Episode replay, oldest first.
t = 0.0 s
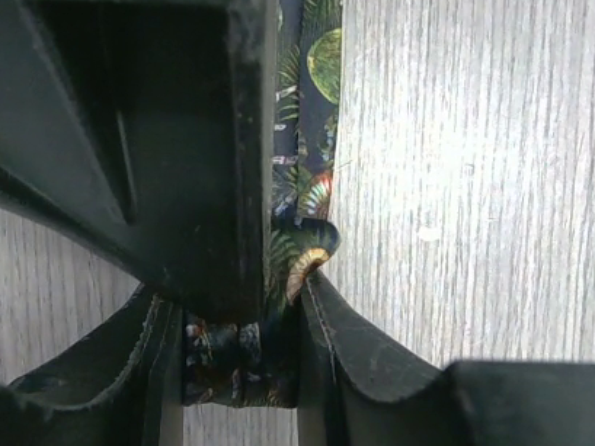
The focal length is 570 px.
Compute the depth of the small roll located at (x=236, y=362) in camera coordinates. 133 mm
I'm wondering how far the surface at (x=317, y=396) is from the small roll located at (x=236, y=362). 55 mm
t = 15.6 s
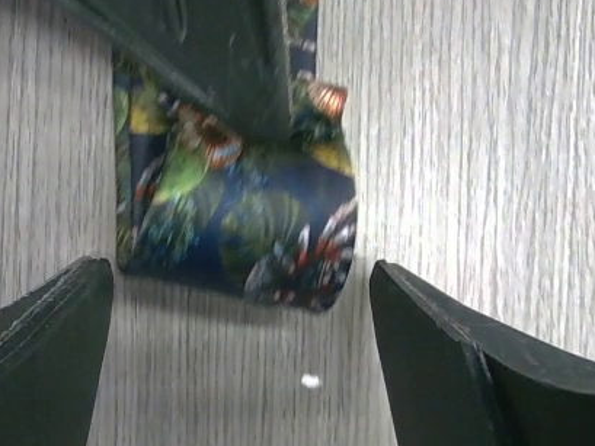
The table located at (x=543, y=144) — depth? 171 mm
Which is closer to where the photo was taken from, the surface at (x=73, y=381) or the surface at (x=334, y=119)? the surface at (x=73, y=381)
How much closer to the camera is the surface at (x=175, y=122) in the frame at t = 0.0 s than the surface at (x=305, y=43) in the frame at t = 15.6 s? 82 mm
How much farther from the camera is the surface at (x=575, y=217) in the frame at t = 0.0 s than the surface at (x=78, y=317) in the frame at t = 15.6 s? 40 mm
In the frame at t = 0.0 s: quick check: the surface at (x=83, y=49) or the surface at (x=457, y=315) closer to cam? the surface at (x=83, y=49)
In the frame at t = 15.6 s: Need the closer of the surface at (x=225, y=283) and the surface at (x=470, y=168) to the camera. the surface at (x=225, y=283)
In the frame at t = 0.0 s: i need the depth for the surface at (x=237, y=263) 95 mm
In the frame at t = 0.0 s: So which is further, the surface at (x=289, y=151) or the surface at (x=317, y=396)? the surface at (x=289, y=151)
